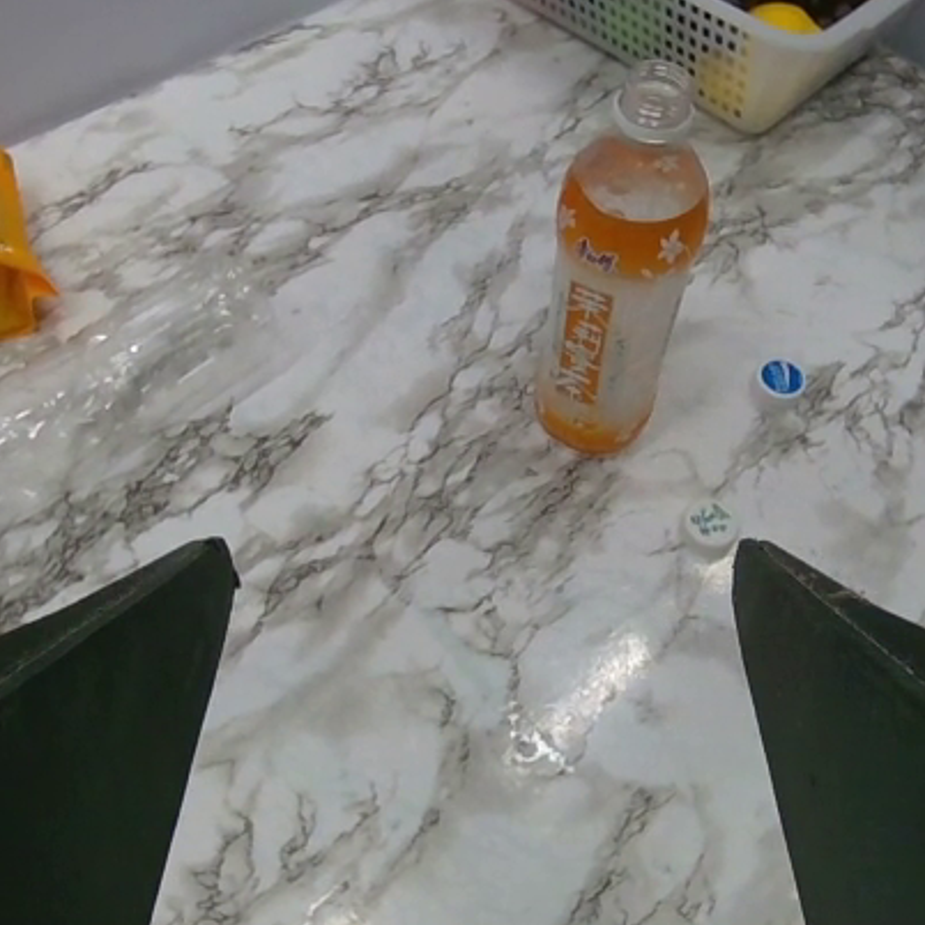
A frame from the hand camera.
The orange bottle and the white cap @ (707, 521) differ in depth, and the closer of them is the orange bottle.
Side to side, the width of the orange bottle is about six centimetres.
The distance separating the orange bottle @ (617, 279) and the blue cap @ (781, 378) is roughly eighteen centimetres.
